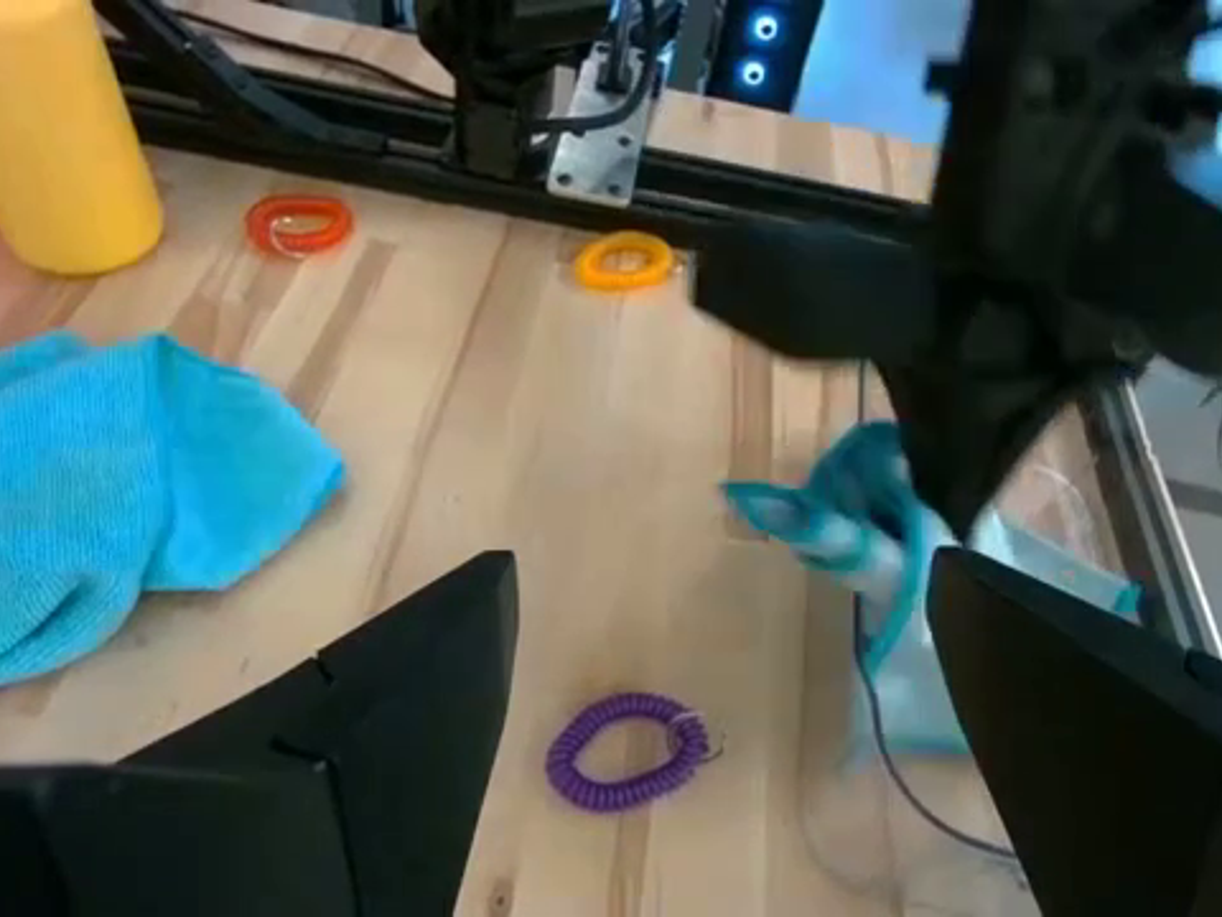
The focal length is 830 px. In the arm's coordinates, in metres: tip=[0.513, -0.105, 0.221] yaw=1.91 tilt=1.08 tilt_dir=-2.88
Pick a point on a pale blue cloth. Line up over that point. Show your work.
Pale blue cloth: at (92, 475)
Spot straight below the gripper: below the image
Gap right in the image ≈ -0.199 m
Gap up in the image ≈ 0.135 m
Image right, in the arm's axes = (cos(yaw), sin(yaw)) = (cos(1.91), sin(1.91)) = (-0.333, 0.943)
Image up, in the arm's axes = (-sin(yaw), cos(yaw)) = (-0.943, -0.333)
Move = gap right × image right + gap up × image up = -0.199 × (-0.333, 0.943) + 0.135 × (-0.943, -0.333) = (-0.061, -0.233) m
Target = tip + move = (0.513, -0.105) + (-0.061, -0.233) = (0.452, -0.338) m
Distance to move = √((-0.061)² + (-0.233)²) = 0.241 m
Lined up to begin with (within 0.02 m)? 0.241 ≥ 0.02, so no
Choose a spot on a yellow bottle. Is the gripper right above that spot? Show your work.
Yellow bottle: at (8, 54)
Spot straight below the gripper: below the image
Gap right in the image ≈ -0.265 m
Gap up in the image ≈ 0.279 m
Image right, in the arm's axes = (cos(yaw), sin(yaw)) = (cos(1.91), sin(1.91)) = (-0.333, 0.943)
Image up, in the arm's axes = (-sin(yaw), cos(yaw)) = (-0.943, -0.333)
Move = gap right × image right + gap up × image up = -0.265 × (-0.333, 0.943) + 0.279 × (-0.943, -0.333) = (-0.175, -0.343) m
Target = tip + move = (0.513, -0.105) + (-0.175, -0.343) = (0.338, -0.448) m
Distance to move = √((-0.175)² + (-0.343)²) = 0.385 m
Lined up (within 0.02 m)? 0.385 ≥ 0.02, so no
